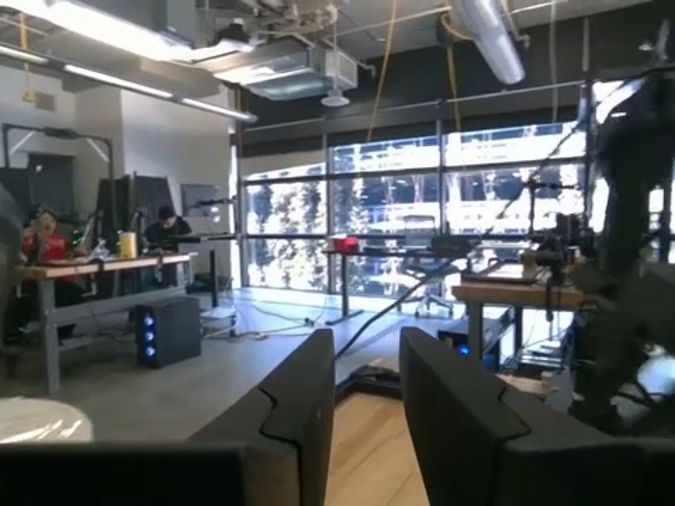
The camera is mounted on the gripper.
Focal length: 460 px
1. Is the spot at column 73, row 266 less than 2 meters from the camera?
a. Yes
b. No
b
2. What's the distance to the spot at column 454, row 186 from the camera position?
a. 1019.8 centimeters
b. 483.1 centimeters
b
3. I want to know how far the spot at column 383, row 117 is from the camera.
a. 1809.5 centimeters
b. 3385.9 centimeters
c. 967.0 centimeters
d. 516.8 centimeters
d
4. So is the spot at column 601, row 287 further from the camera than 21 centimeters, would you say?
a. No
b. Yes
b
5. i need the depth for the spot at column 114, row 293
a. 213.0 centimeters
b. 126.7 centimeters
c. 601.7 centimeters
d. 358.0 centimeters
d
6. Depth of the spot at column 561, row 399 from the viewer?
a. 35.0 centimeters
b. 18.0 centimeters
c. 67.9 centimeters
c
